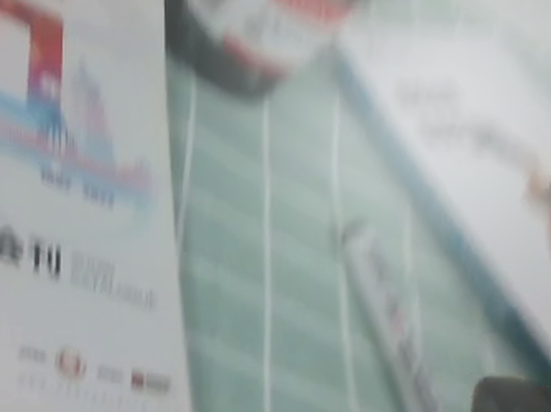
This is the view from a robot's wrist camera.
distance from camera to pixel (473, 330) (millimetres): 537
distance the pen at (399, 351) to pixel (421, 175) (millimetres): 132
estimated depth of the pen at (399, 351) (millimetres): 472
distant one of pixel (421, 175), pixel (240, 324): pixel (421, 175)
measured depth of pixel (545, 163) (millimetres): 672
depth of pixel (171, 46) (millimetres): 511
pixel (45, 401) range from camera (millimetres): 317
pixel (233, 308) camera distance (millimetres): 425
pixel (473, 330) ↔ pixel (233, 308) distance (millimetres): 167
